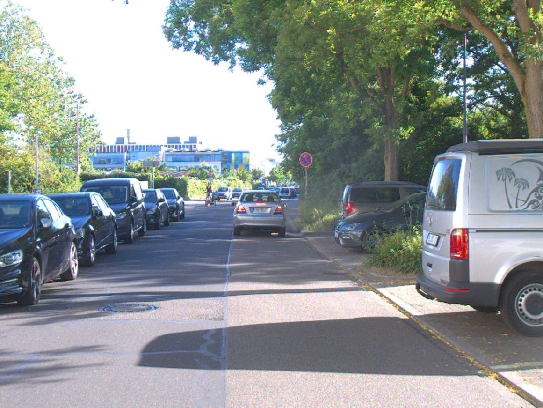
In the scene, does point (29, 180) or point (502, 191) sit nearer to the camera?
point (502, 191)

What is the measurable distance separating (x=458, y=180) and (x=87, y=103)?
217 ft

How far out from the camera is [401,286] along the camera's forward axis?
1210 cm

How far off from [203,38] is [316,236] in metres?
10.6

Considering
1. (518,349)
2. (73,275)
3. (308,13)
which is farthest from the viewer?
(308,13)

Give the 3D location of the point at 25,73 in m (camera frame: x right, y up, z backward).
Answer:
(-18.49, 9.28, -55.90)

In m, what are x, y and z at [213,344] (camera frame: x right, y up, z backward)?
(-0.58, -1.33, -7.57)

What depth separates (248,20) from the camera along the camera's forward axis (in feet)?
72.9

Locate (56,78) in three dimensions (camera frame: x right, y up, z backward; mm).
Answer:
(-17164, 9547, -59601)

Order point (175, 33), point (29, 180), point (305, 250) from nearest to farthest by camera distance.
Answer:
point (305, 250) < point (175, 33) < point (29, 180)

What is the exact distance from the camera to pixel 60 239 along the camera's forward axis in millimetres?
11457

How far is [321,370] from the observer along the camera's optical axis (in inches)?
258

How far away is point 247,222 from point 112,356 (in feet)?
53.8

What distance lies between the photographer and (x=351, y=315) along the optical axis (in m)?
9.58

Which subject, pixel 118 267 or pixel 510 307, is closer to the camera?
pixel 510 307

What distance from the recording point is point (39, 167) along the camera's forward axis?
5687 cm

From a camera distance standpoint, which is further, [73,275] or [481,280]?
[73,275]

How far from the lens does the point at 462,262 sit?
27.1ft

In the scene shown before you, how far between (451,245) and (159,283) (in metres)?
5.27

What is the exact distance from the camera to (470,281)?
8202 mm

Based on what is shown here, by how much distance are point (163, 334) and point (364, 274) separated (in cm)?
644

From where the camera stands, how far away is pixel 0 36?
5679 cm

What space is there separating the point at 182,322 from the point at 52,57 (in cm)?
5728
